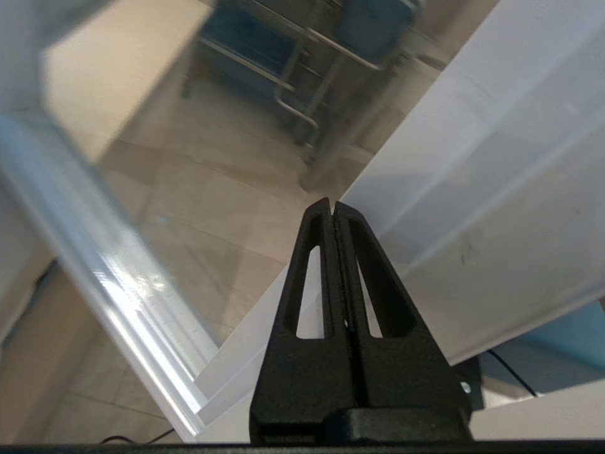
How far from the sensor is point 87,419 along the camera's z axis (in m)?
1.067

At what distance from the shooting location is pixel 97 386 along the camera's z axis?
43.65 inches

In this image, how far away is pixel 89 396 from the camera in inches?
42.86

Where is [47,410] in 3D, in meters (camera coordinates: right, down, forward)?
(-0.505, 0.363, 0.798)

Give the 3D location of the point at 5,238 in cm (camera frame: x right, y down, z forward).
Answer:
(-25.4, 1.0, 34.6)

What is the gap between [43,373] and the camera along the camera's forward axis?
0.719 meters

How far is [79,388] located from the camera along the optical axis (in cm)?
107.7

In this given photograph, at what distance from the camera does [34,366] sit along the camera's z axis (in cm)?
71.6

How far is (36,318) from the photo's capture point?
2.480 feet

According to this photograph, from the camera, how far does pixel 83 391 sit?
42.46 inches

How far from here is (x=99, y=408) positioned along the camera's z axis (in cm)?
108.9
